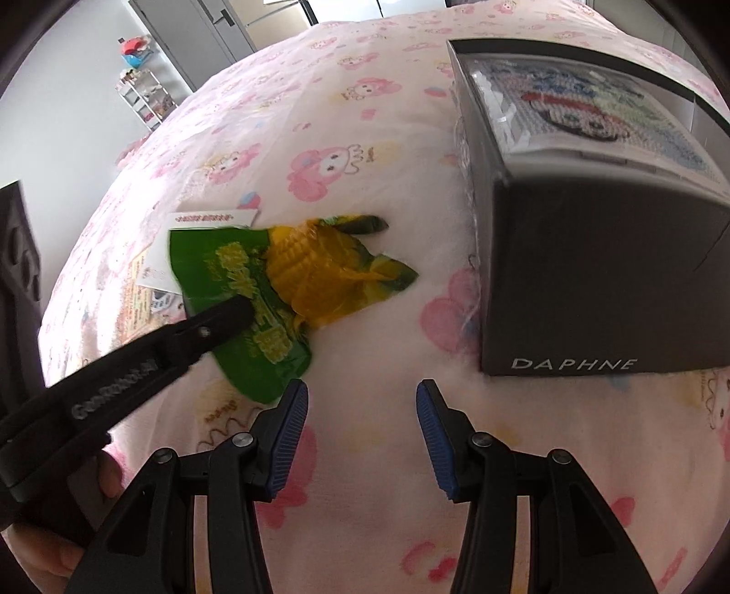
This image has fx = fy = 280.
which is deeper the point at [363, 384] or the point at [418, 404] The point at [363, 384]
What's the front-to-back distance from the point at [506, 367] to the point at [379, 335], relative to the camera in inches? Approx. 1.1 in
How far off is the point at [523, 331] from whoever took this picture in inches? Approx. 3.4 in
